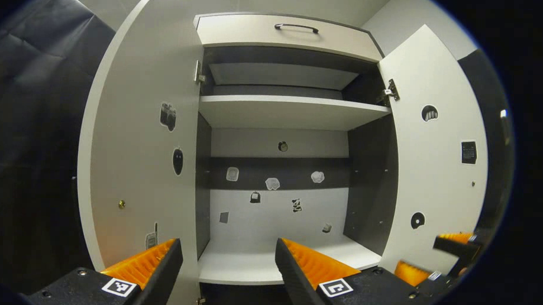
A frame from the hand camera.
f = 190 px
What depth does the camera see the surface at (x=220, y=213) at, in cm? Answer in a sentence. The estimated depth of the surface at (x=220, y=213) from the camera is 55.9cm.
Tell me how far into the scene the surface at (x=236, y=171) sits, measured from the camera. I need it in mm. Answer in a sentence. The surface at (x=236, y=171) sits 577mm from the camera.
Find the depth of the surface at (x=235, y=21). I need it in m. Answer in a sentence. Relative to the camera, the surface at (x=235, y=21) sits at a depth of 0.398m.
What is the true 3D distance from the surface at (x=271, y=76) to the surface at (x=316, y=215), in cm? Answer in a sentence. The direct distance between the surface at (x=271, y=76) and the surface at (x=316, y=215) works out to 55.8cm.
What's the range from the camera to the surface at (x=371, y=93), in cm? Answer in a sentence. In this image, the depth of the surface at (x=371, y=93) is roughly 50.7cm.
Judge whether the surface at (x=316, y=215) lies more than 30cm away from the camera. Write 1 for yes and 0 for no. 1
